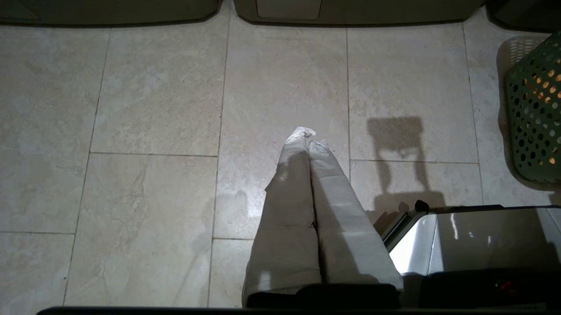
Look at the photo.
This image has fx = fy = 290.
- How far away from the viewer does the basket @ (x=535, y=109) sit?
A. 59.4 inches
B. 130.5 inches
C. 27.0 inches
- C
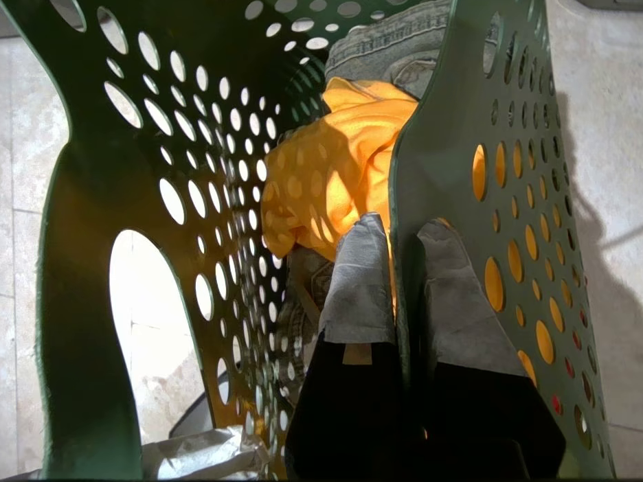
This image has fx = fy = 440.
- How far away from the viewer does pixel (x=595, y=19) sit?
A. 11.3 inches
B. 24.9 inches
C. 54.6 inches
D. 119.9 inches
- B
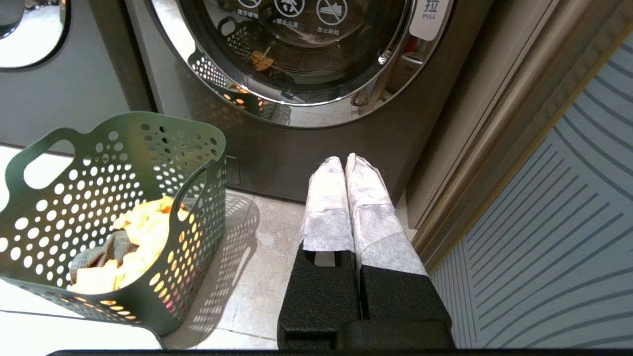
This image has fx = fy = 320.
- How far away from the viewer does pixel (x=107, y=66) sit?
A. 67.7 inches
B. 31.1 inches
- B
